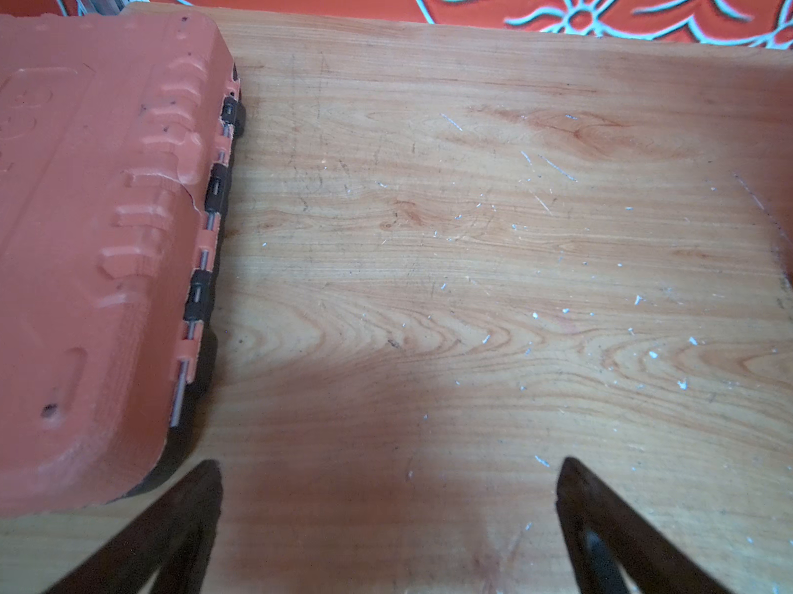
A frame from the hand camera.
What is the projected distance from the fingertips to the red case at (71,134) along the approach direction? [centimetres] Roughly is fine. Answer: The red case at (71,134): 11 centimetres.
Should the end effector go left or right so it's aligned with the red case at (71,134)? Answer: The answer is left.
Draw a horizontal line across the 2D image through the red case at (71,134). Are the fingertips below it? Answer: Yes.
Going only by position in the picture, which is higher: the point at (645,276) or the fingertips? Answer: In the picture, the point at (645,276) appears higher than the fingertips.
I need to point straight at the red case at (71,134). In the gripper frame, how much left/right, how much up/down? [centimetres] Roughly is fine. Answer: Move the gripper 15 centimetres to the left and 8 centimetres up.
